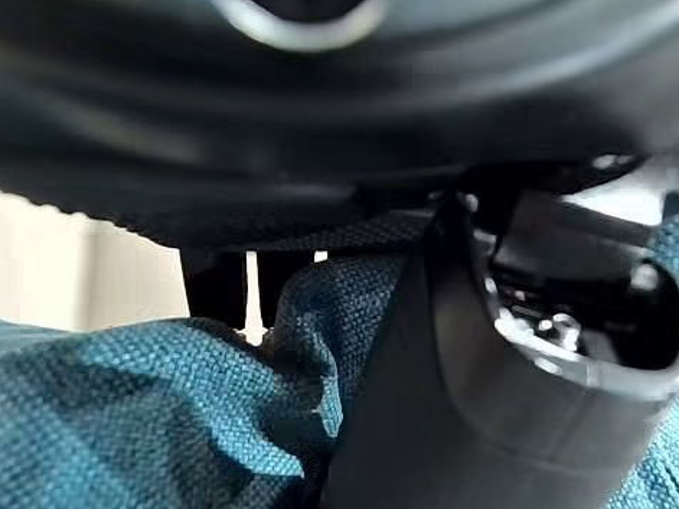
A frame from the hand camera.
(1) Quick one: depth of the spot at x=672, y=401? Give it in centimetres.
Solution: Roughly 6.1cm
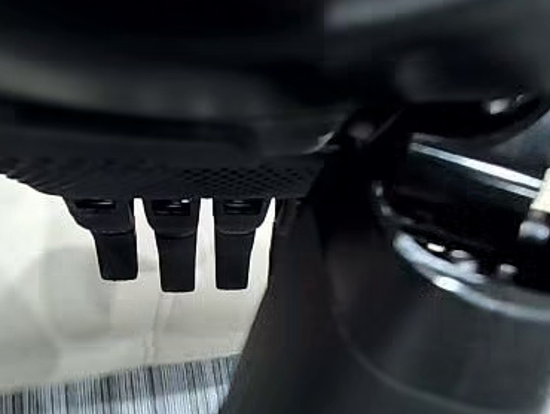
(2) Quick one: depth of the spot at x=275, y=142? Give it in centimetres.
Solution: Roughly 6.7cm
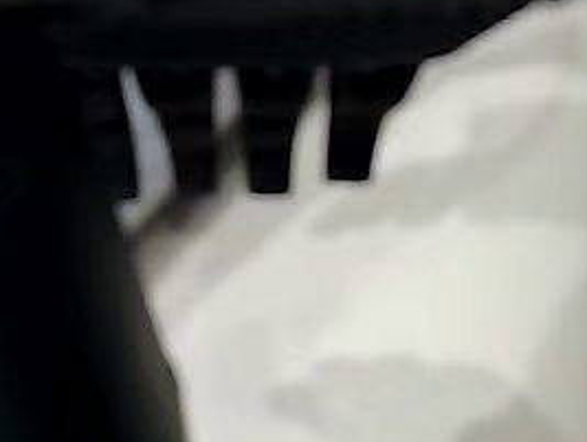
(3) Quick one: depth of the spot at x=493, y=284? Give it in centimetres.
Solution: Roughly 28.0cm
